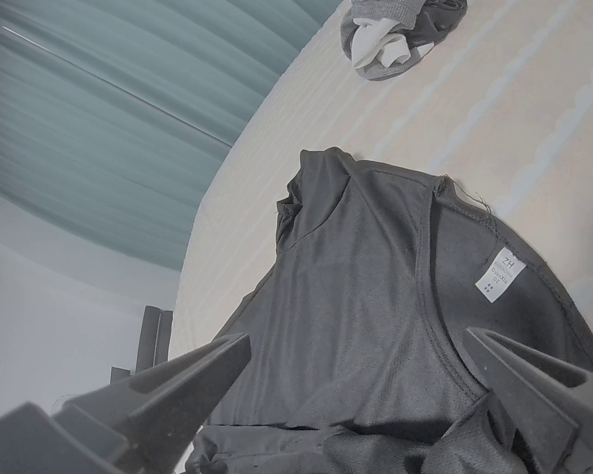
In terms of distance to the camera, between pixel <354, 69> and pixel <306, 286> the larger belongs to pixel <354, 69>.
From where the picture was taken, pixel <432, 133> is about 185 mm away.
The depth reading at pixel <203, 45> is 1149 mm.
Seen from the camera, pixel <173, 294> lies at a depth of 2415 mm.
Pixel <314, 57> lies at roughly 692 mm from the camera.
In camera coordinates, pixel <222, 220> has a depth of 801 mm.
